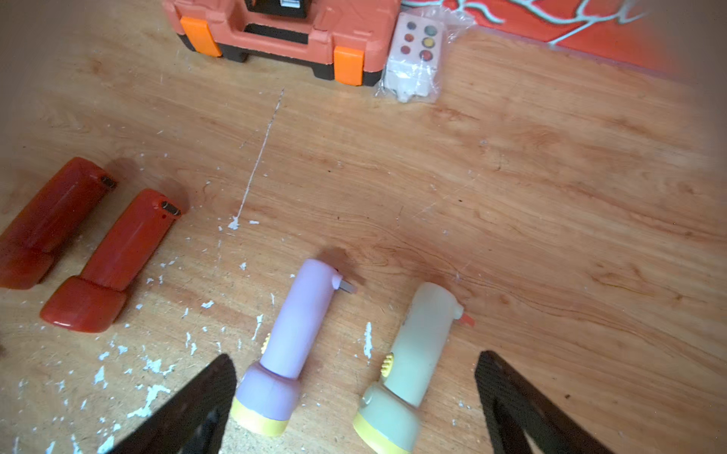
State the distance between the gripper fingertips and the lavender flashlight at (294,326). Reply in plain English. roughly 12.6cm
